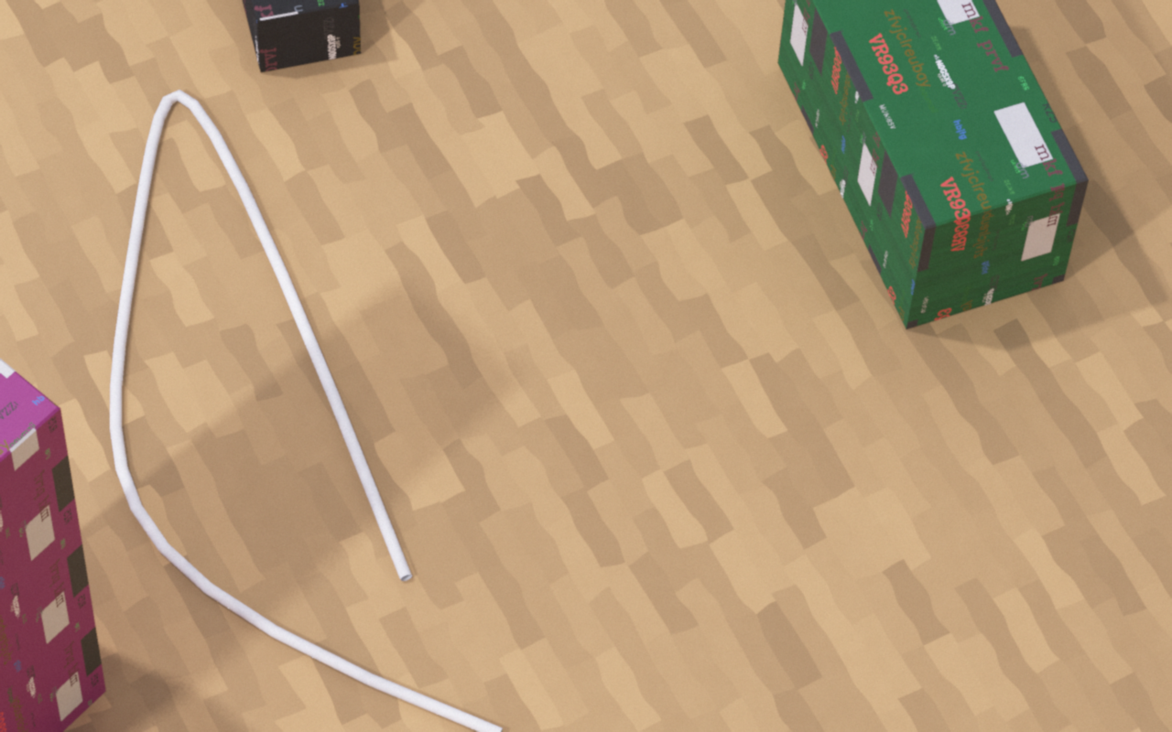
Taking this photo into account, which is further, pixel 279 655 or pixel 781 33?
pixel 781 33

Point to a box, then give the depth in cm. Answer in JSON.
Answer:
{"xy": [937, 147], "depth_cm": 156.4}

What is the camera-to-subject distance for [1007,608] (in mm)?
1547

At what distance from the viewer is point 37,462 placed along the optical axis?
4.420 ft

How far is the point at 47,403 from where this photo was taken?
1.335 metres

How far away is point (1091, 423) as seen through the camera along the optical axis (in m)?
1.590

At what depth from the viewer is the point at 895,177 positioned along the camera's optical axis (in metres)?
1.563

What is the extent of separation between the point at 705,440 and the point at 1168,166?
0.233 metres

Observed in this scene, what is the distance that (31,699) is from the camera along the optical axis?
1.465m

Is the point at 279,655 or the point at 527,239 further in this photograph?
the point at 527,239

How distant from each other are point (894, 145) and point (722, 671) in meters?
0.214

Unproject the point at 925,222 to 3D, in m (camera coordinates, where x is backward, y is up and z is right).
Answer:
(-1.546, 0.055, 0.130)

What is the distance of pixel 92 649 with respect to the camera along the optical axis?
148.1cm

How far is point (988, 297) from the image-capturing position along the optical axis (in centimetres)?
161.1

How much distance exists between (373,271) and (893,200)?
210mm

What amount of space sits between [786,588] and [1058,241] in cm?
17.8

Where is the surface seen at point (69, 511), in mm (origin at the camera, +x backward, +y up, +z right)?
(-1391, -50, -178)
